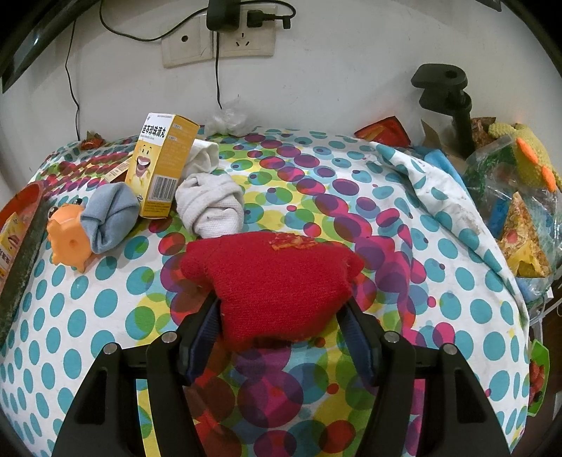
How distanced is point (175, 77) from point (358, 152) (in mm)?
299

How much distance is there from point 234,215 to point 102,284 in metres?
0.124

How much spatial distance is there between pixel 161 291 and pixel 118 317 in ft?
0.132

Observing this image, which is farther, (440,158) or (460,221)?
(440,158)

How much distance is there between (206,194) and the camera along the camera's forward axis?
0.145 meters

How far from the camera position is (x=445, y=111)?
7.40 inches

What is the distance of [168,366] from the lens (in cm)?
5.6

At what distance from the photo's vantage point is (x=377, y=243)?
0.529ft

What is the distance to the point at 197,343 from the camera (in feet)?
0.228

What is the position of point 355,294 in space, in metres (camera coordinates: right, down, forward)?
(0.050, 0.037, 0.134)

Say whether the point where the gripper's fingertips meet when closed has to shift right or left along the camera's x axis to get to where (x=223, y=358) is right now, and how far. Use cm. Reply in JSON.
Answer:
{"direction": "left", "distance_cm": 3.3}

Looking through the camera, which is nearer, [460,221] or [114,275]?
[114,275]

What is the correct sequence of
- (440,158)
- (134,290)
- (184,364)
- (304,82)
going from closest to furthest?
1. (184,364)
2. (134,290)
3. (440,158)
4. (304,82)

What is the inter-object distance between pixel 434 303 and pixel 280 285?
0.408 feet

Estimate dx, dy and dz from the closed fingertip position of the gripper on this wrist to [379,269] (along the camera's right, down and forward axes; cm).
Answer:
(7.0, -1.4, 1.4)

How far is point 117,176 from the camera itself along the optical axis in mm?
170

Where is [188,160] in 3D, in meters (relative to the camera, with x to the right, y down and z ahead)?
(-0.086, -0.073, 0.179)

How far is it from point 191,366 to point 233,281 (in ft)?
0.140

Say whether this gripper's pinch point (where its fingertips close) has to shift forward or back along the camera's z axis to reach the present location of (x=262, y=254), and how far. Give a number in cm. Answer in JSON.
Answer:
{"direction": "back", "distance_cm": 2.4}

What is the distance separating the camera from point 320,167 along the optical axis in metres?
0.230

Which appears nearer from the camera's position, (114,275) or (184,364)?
(184,364)

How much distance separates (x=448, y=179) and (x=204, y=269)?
247mm

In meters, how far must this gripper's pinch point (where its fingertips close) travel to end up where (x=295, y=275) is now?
0.039

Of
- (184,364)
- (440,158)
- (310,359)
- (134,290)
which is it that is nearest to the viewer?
(184,364)

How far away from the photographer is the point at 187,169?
18.3 centimetres

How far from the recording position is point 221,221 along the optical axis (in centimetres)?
14.3

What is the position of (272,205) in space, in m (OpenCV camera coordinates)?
(-0.007, -0.029, 0.187)
